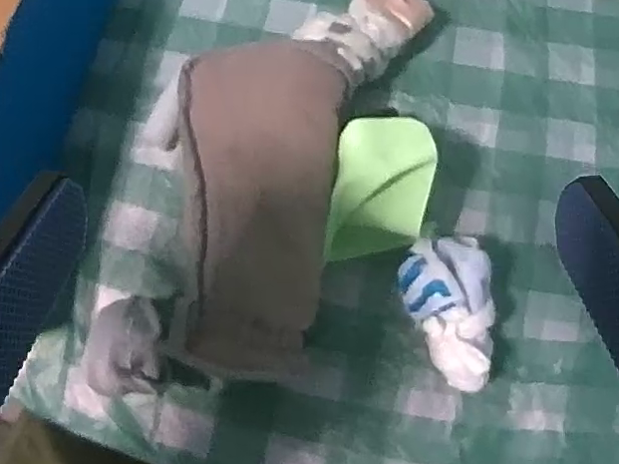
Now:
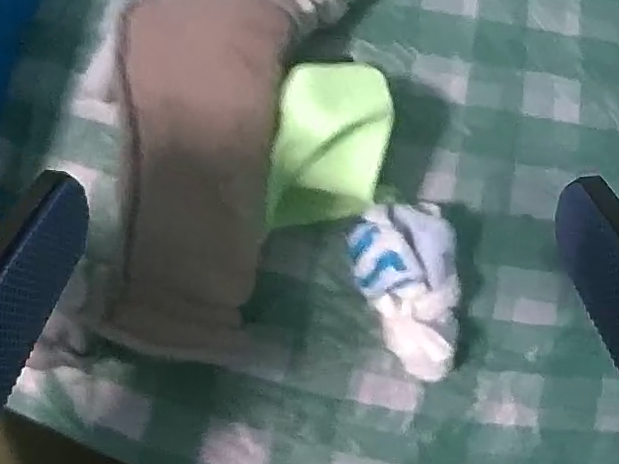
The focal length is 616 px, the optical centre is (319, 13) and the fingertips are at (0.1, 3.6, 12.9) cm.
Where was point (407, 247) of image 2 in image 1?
[451, 276]
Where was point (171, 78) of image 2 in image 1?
[235, 129]
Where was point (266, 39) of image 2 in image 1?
[323, 96]
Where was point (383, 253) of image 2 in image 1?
[430, 281]
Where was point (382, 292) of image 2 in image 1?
[429, 315]
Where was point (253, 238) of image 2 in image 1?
[313, 271]
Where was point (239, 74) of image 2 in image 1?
[299, 127]
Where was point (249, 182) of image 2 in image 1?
[310, 221]
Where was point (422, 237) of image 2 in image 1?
[463, 267]
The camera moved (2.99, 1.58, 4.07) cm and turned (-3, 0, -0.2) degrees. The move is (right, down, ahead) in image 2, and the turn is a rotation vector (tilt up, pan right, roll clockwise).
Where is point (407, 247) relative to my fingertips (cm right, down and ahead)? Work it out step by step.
Same point in image 1: (451, 276)
Lens distortion: too large to triangulate
Estimated depth ~ 27.5 cm
Right of the camera ~ 4.1 cm
Down from the camera ~ 11.1 cm
Offset = (right, down, depth) - fingertips = (4.1, 11.1, 27.5) - (0.1, 3.6, 12.9) = (4.0, 7.5, 14.6) cm
Is that point where the fingertips would close? no
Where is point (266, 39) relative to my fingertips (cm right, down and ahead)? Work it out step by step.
Same point in image 1: (323, 96)
Lens distortion: small
Corrected for the turn = (323, 96) rotated by (3, 0, 0.2) degrees = (323, 63)
Disparity in x = 323 - 266 = 57 px
Pixels from centre = 323 - 319 = 4 px
Depth = (focal length * move right - pixels from centre * move ahead) / disparity = (616 * 2.99 - 4 * 4.07) / 57 = (1841.84 - 16.28) / 57 = 1825.56 / 57 = 32.0 cm
Right of the camera = (x - centre x) * depth / focal length = (266 - 319) * 32.0 / 616 = -2.8 cm
Down from the camera = (y - centre y) * depth / focal length = (39 - 13) * 32.0 / 616 = 1.4 cm
Offset = (right, down, depth) - fingertips = (-2.8, 1.4, 32.0) - (0.1, 3.6, 12.9) = (-2.9, -2.2, 19.1) cm
Is that point where the fingertips would close? no
